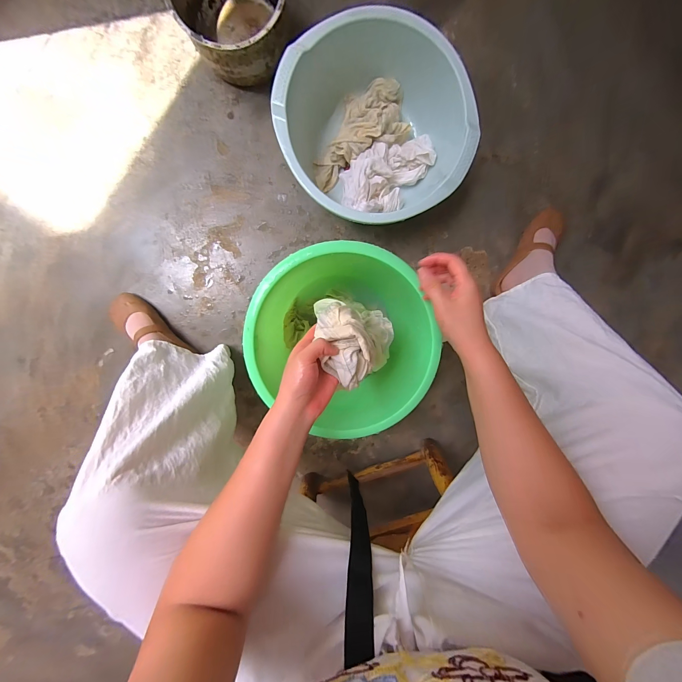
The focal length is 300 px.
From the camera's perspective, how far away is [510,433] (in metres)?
0.340

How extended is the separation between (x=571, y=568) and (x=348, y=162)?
2.392ft

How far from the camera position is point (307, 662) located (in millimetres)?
332

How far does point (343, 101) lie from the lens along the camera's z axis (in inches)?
25.39

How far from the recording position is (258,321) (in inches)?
18.20

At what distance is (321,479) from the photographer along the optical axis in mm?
757

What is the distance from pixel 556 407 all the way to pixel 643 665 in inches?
12.98

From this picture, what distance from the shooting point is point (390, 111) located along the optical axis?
638 millimetres

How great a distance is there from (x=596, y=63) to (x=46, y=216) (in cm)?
127.4

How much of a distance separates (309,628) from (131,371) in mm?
488

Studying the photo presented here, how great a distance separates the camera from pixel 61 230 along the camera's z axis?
2.248 feet

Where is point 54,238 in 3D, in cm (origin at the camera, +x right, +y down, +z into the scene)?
(-66.0, -23.7, 68.3)

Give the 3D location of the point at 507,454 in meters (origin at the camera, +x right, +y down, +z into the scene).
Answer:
(0.191, 0.130, 0.339)

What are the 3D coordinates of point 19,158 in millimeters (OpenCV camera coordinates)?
(-723, -412, 668)

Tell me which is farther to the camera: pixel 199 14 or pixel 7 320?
pixel 7 320

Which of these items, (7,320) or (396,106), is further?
(7,320)

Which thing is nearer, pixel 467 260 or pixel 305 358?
pixel 305 358

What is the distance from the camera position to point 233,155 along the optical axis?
0.674 meters

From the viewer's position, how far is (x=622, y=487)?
0.359m

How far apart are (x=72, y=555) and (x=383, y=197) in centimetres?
73.3

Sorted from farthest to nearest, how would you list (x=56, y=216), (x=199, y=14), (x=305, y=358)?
(x=56, y=216)
(x=199, y=14)
(x=305, y=358)

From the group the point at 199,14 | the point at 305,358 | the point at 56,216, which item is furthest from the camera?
the point at 56,216

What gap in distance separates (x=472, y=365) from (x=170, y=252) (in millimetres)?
697
